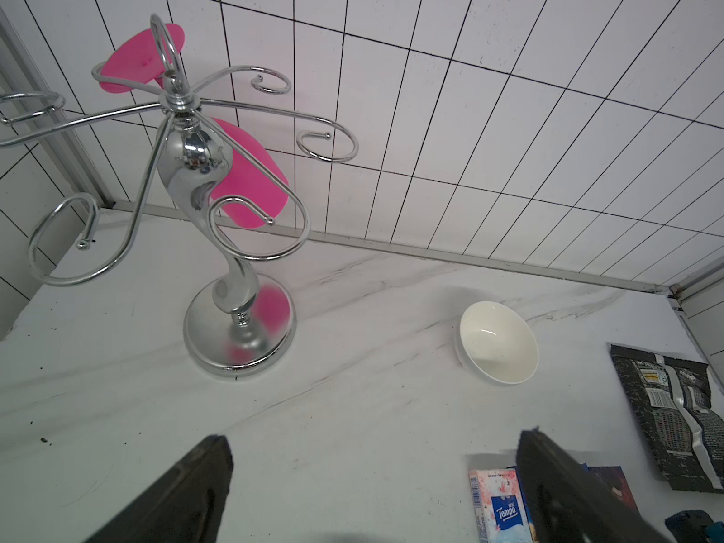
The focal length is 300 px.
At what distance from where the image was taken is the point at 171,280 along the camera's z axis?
1.490 feet

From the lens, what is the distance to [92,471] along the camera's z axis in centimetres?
31.9

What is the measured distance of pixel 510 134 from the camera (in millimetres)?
437

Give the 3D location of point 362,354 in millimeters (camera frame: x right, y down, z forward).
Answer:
(1, 115, 447)

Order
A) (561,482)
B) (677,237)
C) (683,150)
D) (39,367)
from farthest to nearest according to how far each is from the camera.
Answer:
(677,237) > (683,150) > (39,367) > (561,482)

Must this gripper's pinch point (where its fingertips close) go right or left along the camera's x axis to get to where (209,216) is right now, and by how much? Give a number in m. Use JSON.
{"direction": "left", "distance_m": 0.135}

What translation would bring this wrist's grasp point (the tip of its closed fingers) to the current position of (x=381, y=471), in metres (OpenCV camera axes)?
(0.023, 0.177, 0.274)

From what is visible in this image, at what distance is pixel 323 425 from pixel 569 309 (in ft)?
1.615

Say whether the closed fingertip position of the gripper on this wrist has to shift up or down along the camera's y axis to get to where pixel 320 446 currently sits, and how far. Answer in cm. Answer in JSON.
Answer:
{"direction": "down", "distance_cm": 15.0}

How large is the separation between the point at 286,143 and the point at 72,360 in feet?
1.240

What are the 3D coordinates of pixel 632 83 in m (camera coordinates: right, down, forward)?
(0.340, -0.222, 0.382)

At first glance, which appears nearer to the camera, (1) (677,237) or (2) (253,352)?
(2) (253,352)

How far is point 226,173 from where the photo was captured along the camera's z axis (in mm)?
234

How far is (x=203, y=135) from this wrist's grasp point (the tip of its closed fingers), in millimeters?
215

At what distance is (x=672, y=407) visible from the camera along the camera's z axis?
478 millimetres

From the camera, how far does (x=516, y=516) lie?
35.7cm

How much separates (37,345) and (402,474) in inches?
18.55

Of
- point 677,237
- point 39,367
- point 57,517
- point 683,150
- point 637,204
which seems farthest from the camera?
point 677,237

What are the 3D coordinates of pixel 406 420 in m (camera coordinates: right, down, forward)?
(0.060, 0.188, 0.408)

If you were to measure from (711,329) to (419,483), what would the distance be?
68.6 cm

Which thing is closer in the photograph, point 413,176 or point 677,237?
point 413,176

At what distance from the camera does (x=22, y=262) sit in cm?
41.7

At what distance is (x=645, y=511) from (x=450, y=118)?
1.836 ft

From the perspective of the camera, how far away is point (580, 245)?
59.9 centimetres

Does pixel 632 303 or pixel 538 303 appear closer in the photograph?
pixel 538 303

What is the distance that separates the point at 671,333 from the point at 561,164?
1.372 ft

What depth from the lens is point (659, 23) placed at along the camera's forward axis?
1.099 ft
